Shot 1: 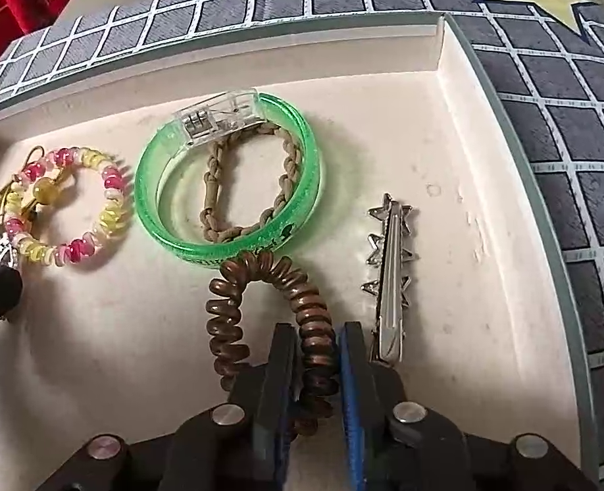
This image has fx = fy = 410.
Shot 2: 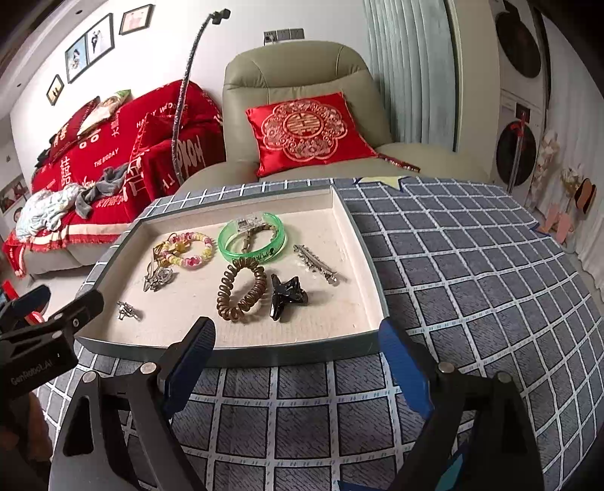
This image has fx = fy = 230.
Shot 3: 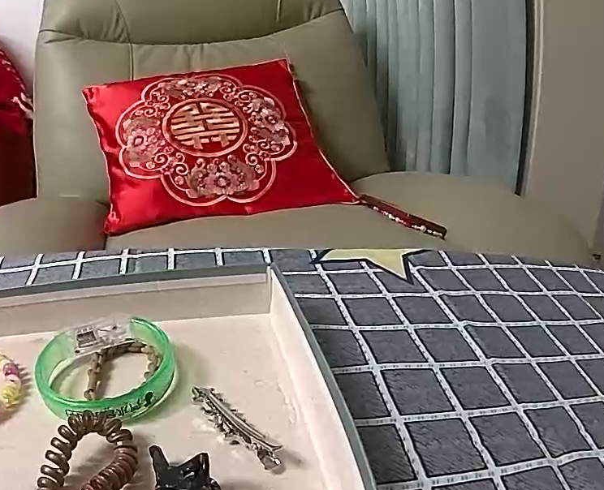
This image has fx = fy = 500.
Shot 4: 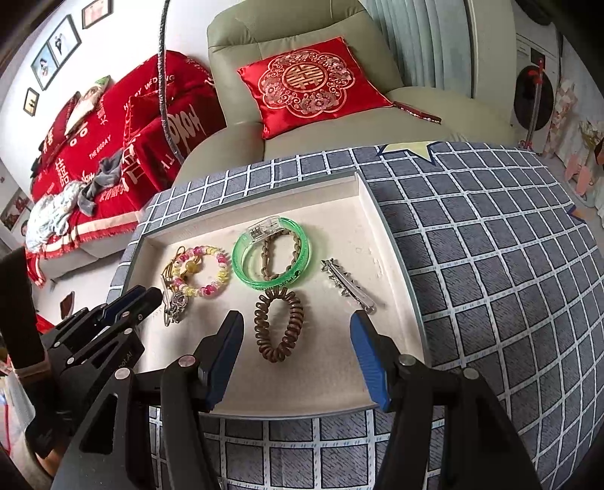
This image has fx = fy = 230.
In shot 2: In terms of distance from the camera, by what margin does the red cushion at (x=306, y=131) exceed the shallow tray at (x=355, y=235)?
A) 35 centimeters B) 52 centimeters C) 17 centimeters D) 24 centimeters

B)

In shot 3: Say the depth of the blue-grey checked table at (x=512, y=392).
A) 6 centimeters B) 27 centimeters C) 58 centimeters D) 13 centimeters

B)

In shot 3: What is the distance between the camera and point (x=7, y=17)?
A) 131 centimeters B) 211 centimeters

A)

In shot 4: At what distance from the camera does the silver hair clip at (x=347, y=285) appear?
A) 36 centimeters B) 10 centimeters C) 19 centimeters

C)

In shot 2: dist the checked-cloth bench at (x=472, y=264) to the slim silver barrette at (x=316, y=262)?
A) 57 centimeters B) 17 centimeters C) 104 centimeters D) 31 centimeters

B)

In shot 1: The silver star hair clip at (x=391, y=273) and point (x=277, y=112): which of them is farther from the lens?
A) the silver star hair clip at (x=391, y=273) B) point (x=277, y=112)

B)

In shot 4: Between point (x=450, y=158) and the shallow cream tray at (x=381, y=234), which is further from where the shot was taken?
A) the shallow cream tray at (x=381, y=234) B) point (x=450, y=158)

B)

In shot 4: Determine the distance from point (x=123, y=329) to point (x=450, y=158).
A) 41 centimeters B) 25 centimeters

A)

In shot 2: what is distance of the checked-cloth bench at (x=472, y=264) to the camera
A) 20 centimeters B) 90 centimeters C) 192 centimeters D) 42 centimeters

A)

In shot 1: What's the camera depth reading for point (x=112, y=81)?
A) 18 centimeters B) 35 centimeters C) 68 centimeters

A)

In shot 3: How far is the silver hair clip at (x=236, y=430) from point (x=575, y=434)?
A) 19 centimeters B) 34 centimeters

A)

